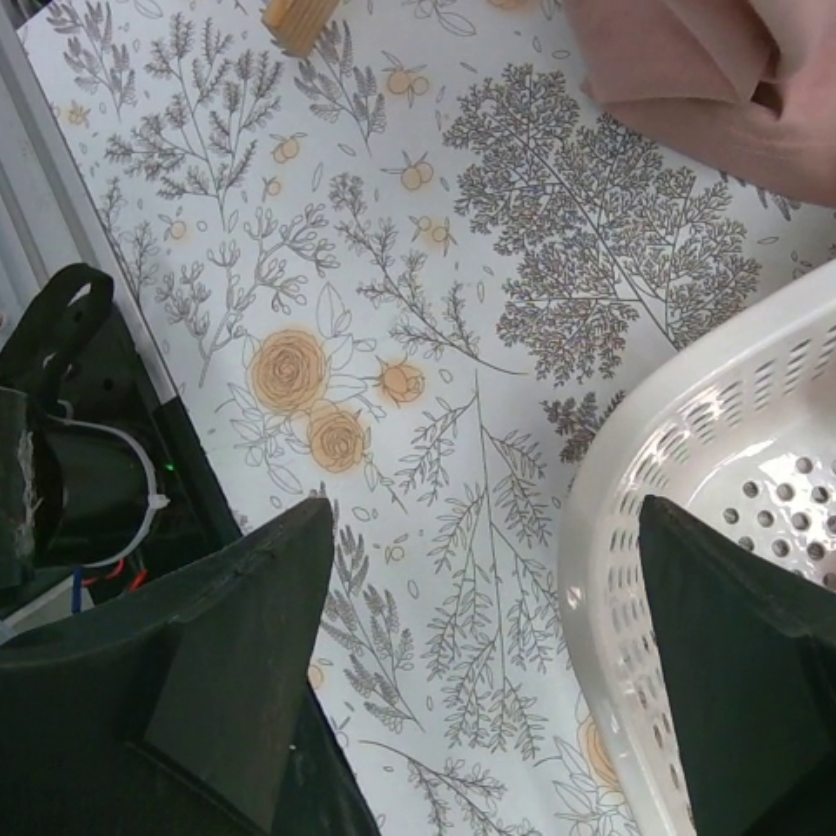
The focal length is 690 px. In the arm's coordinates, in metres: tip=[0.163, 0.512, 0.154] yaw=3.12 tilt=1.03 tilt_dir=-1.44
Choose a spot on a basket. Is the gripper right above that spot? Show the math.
Basket: at (744, 431)
Going straight down, the gripper lands at: (572, 516)
Offset right in the picture ≈ 0.066 m
Offset up in the picture ≈ 0.031 m
Picture right, in the arm's axes = (cos(yaw), sin(yaw)) = (cos(3.12), sin(3.12)) = (-1.000, 0.022)
Picture up, in the arm's axes = (-sin(yaw), cos(yaw)) = (-0.022, -1.000)
Move = offset right * picture right + offset up * picture up = 0.066 * (-1.000, 0.022) + 0.031 * (-0.022, -1.000) = (-0.067, -0.030) m
Target = tip + move = (0.163, 0.512) + (-0.067, -0.030) = (0.096, 0.482) m
Distance to move = sqrt((-0.067)^2 + (-0.030)^2) = 0.073 m
Lined up (within 0.02 m)? 0.073 >= 0.02, so no
